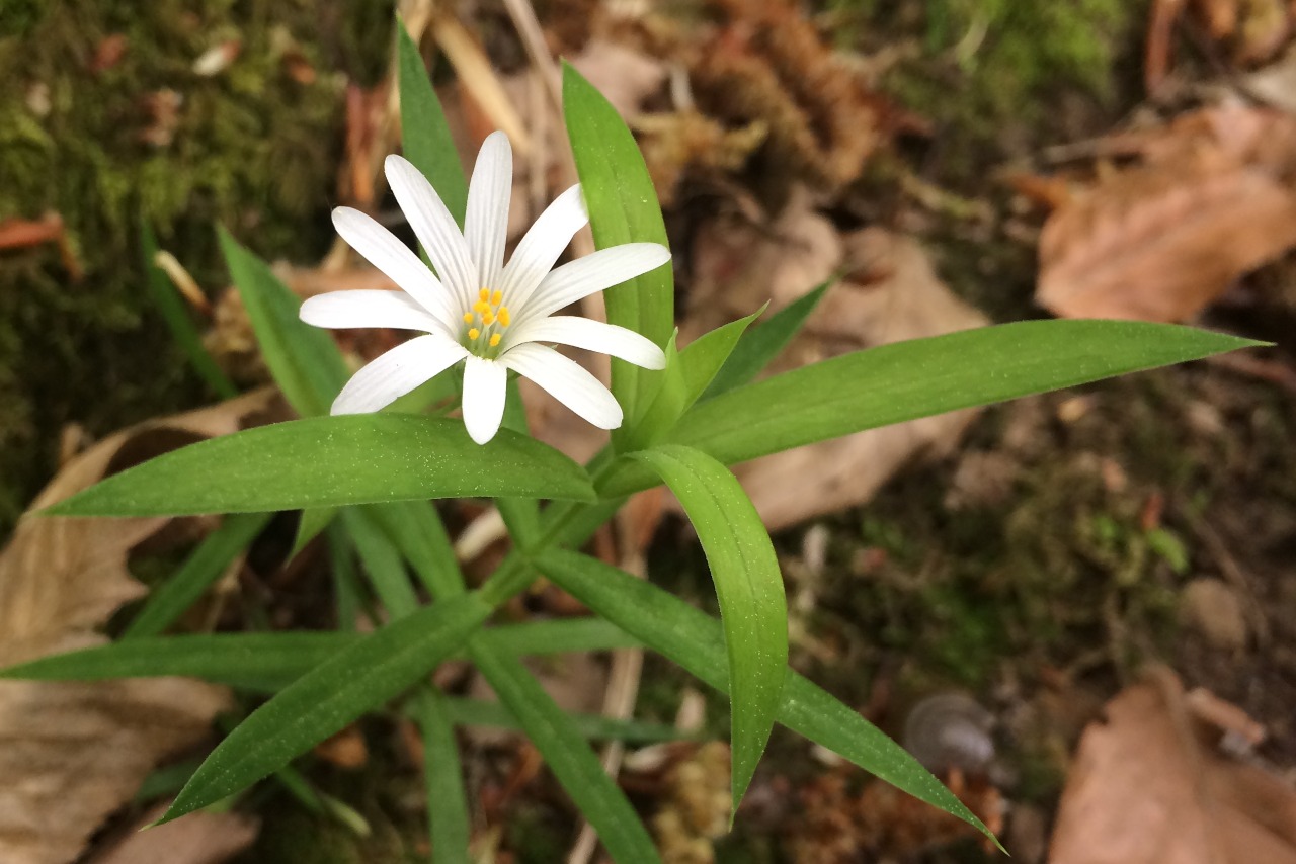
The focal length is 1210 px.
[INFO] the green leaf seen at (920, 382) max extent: 0.047 m
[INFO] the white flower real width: 0.024 m
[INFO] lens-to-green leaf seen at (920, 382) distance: 0.086 m
